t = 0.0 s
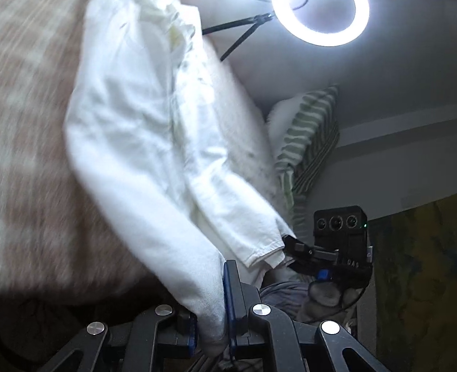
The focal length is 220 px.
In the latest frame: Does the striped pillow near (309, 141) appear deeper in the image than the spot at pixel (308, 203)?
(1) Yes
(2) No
2
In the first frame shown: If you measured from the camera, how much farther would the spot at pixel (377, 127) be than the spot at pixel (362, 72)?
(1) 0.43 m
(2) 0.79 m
1
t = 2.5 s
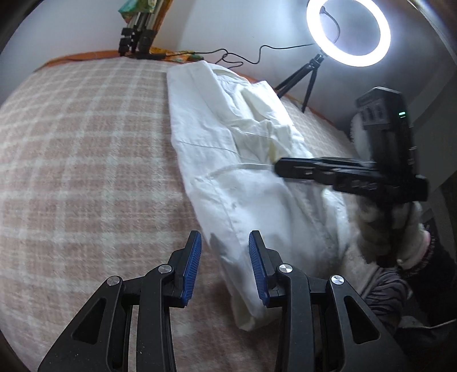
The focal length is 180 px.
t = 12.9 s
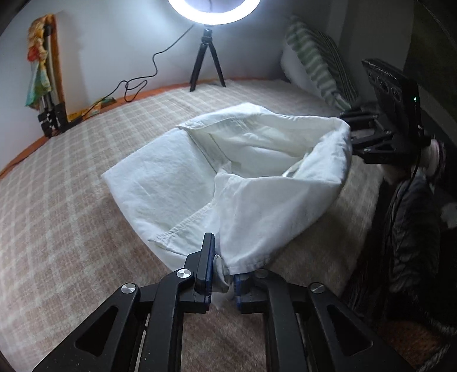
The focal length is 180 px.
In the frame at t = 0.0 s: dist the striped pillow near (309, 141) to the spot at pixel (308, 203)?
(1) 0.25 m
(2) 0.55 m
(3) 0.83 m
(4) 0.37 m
3
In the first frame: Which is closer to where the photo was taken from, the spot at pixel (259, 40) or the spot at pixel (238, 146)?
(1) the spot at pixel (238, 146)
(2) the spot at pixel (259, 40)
1
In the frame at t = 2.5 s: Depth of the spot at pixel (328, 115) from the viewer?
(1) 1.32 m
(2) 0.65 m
2
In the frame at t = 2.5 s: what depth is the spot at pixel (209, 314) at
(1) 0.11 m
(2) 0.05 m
1
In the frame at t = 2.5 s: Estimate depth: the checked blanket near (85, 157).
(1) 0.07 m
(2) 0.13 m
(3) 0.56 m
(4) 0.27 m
2
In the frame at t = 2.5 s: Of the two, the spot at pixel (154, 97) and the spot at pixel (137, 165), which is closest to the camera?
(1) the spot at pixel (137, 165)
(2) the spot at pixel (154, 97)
1
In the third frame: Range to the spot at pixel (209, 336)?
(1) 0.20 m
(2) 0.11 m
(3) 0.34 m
2
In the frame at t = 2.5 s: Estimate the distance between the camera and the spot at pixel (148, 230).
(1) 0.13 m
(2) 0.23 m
1
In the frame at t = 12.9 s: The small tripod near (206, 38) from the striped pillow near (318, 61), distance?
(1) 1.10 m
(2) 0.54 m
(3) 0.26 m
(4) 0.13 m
2
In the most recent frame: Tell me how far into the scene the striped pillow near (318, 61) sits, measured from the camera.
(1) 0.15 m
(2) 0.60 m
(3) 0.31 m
2
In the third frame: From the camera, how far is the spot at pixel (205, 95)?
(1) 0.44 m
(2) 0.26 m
1
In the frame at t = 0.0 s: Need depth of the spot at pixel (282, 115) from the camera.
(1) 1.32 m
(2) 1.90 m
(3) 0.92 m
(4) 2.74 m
3
